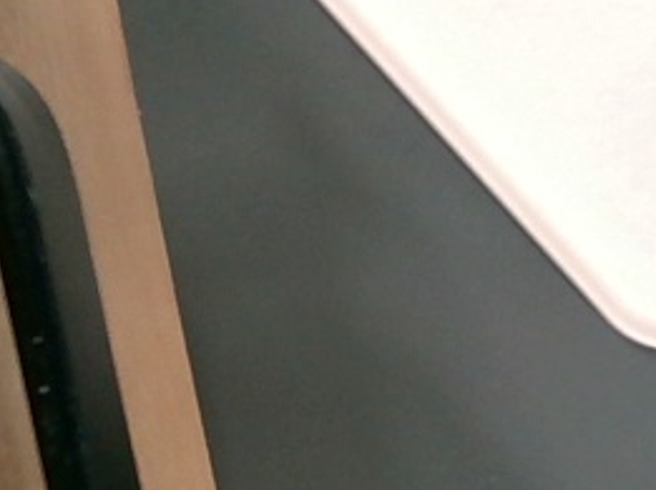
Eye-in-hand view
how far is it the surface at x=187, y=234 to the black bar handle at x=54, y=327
297mm
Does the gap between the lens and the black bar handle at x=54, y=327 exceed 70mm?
yep
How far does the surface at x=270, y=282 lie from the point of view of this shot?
421mm
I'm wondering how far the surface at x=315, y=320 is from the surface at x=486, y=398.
79mm
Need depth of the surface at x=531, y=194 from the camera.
383mm
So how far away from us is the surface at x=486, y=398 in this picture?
406mm
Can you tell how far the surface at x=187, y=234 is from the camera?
426mm
